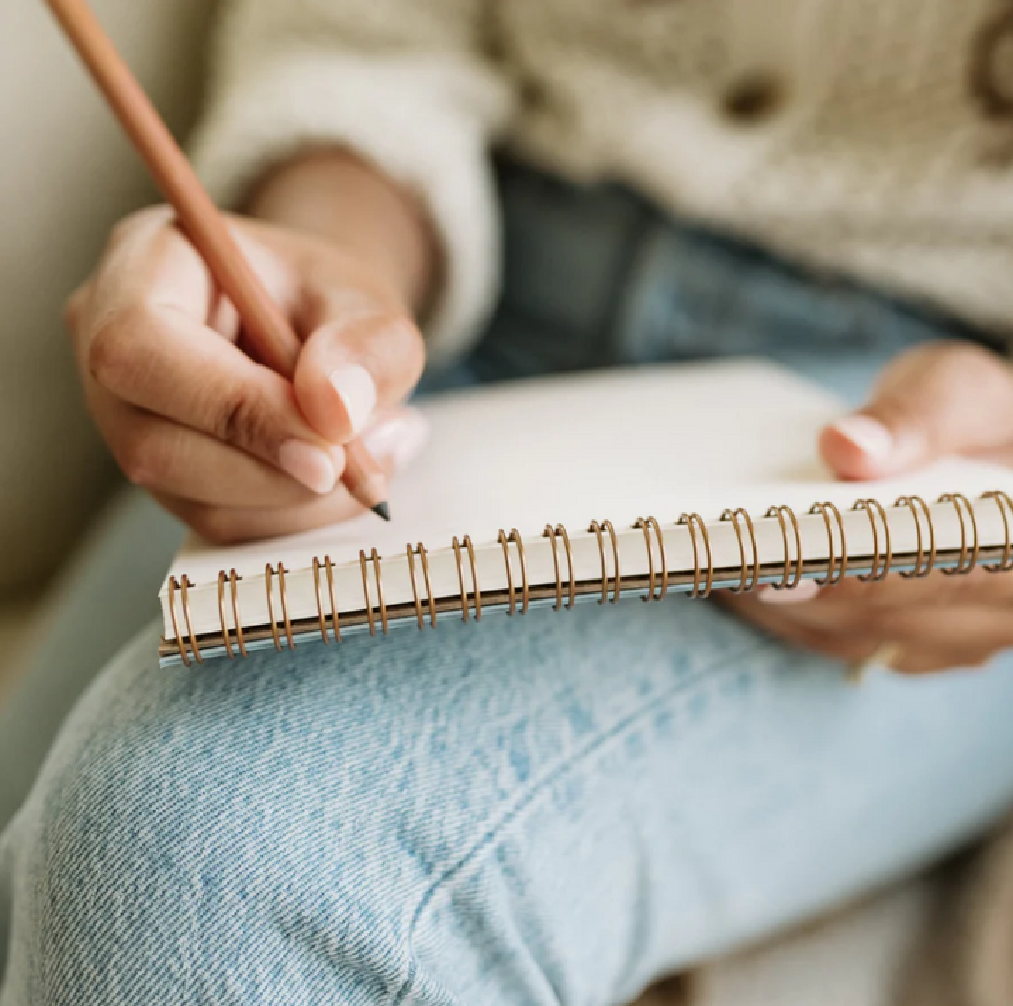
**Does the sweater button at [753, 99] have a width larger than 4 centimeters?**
No.

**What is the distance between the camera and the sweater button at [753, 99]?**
46.4 centimeters.

